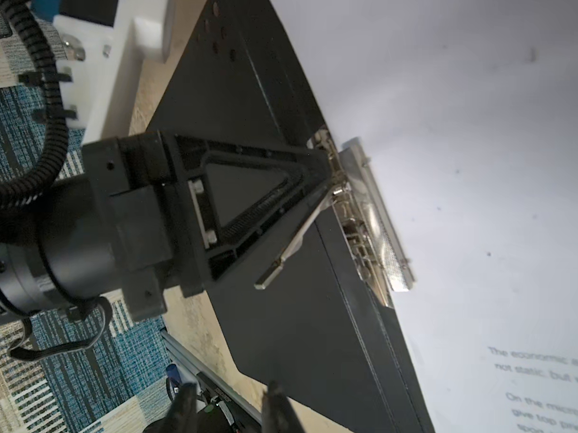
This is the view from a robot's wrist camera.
nearer the camera, point <277, 330> or point <320, 150>: point <320, 150>
direct distance point <277, 330>–point <236, 18>: 23 cm
camera depth of point <571, 19>: 11 cm
depth to point <236, 18>: 20 cm
camera depth of point <124, 26>: 13 cm
distant one of point <1, 111>, point <305, 372>: point <1, 111>
